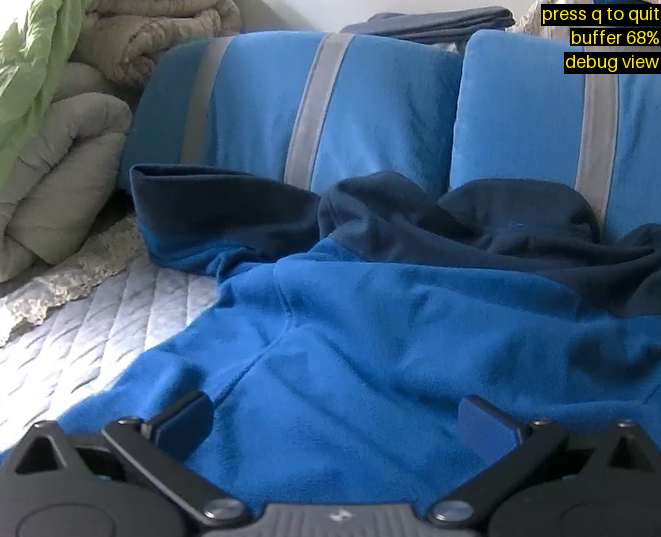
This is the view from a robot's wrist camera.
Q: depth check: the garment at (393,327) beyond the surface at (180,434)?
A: Yes
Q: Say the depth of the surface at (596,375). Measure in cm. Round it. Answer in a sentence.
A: The camera sees the surface at (596,375) at a depth of 22 centimeters.
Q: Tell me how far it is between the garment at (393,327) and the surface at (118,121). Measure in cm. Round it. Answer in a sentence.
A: The distance from the garment at (393,327) to the surface at (118,121) is 61 centimeters.
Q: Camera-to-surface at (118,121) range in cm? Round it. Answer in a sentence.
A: Looking through the camera, the surface at (118,121) is about 59 centimeters away.
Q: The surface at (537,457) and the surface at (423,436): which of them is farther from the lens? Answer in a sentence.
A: As for the surface at (537,457) and the surface at (423,436), the farther away is the surface at (423,436).
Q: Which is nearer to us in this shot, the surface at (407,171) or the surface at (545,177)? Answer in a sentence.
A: Looking at the surface at (407,171) and the surface at (545,177), the camera sits closer to the surface at (545,177).
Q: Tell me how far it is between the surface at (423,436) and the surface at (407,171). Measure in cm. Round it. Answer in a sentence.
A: The distance from the surface at (423,436) to the surface at (407,171) is 34 centimeters.
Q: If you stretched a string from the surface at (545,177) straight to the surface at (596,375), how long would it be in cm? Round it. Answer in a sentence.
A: A string stretched from the surface at (545,177) to the surface at (596,375) would measure 25 centimeters.
